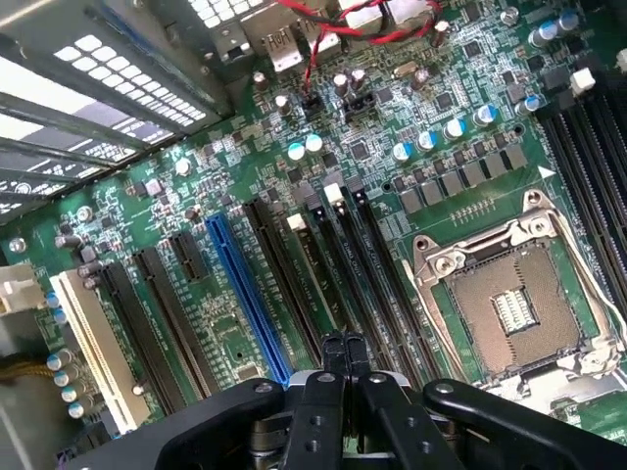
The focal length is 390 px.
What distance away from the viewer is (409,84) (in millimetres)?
182

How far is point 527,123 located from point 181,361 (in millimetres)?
207

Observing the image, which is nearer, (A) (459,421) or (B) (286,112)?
(A) (459,421)

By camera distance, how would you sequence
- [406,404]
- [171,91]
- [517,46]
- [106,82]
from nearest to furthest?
[406,404] → [106,82] → [171,91] → [517,46]

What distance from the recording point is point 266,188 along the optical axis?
19.1 centimetres

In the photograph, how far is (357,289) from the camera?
18.9 cm

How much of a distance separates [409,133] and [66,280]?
18.1 centimetres

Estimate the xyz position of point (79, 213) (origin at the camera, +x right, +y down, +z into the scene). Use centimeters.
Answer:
(-12.0, -1.3, 19.8)

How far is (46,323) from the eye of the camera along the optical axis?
0.204 meters

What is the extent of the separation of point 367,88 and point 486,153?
64 millimetres

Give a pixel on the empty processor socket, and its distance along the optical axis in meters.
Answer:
(509, 304), 0.184 meters

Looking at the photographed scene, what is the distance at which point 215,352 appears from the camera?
19.9 cm

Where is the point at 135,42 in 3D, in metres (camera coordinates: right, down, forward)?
(-0.049, -0.055, 0.106)

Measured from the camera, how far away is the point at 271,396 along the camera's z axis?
99 mm

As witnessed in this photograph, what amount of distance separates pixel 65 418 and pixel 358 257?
0.579ft

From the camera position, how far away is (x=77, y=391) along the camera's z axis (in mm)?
199

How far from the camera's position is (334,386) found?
0.106 m

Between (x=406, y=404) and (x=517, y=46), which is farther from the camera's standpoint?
(x=517, y=46)
